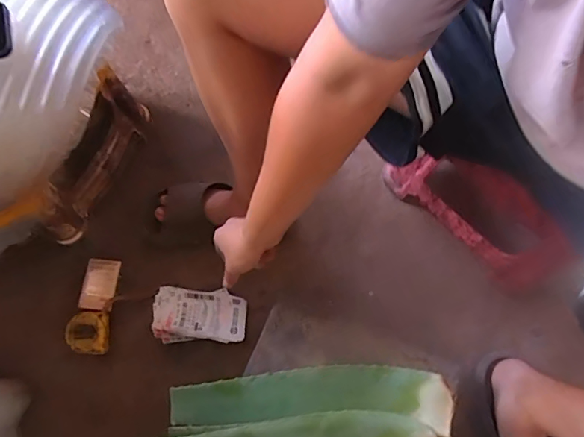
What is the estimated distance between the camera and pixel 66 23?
622mm

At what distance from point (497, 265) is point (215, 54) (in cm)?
55.2

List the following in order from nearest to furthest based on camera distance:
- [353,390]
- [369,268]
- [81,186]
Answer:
[353,390] < [81,186] < [369,268]

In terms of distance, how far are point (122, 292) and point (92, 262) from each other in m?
0.08

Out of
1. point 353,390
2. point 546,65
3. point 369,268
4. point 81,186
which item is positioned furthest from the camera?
point 369,268

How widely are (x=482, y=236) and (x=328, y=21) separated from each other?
1.701 feet

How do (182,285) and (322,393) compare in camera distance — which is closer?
(322,393)

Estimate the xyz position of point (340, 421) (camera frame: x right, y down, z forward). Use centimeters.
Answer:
(6.1, 26.0, 57.1)

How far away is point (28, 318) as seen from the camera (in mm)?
817

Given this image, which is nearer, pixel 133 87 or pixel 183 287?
pixel 183 287

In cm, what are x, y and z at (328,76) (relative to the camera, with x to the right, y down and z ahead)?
(3.1, -11.9, 37.4)

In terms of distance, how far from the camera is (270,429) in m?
0.59

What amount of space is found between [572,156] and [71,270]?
80.3 cm

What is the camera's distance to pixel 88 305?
771mm

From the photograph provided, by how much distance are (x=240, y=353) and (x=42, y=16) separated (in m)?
0.59

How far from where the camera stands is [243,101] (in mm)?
576

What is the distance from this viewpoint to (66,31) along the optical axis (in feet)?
2.03

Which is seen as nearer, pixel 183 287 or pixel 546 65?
pixel 546 65

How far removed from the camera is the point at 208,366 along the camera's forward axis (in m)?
0.77

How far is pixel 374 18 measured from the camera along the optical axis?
0.30 metres

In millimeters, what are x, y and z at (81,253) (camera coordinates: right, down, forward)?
(-388, 65, 824)

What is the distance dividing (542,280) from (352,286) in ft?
1.01

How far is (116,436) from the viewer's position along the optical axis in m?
0.72
